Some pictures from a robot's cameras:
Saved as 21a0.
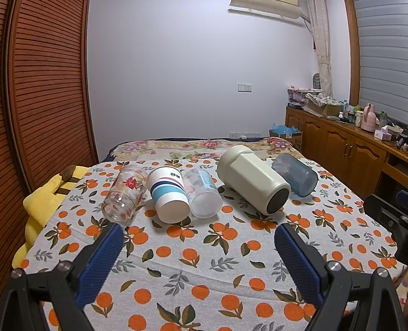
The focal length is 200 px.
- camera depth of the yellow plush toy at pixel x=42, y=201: 42.5 cm
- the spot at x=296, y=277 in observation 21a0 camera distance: 7.7 cm
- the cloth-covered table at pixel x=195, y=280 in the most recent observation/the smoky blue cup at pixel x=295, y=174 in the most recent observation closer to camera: the cloth-covered table
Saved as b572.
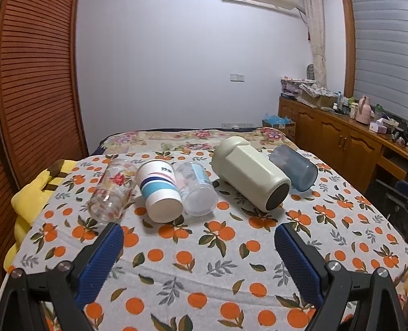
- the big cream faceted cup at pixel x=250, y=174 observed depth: 30.1 cm
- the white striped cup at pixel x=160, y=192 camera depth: 26.5 cm
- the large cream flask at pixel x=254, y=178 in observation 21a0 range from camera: 32.4 cm
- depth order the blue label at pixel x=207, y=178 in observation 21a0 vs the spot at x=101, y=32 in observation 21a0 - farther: the spot at x=101, y=32 in observation 21a0
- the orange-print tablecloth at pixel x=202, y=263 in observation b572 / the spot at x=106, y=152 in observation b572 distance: 110.6 cm
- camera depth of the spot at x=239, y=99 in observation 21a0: 224.2 cm
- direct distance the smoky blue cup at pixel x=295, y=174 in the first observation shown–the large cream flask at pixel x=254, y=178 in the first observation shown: 12.0 cm
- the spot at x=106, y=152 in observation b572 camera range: 111.8 cm
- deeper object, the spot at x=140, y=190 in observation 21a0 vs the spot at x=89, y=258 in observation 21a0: the spot at x=140, y=190 in observation 21a0
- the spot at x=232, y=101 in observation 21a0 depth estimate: 224.7 cm
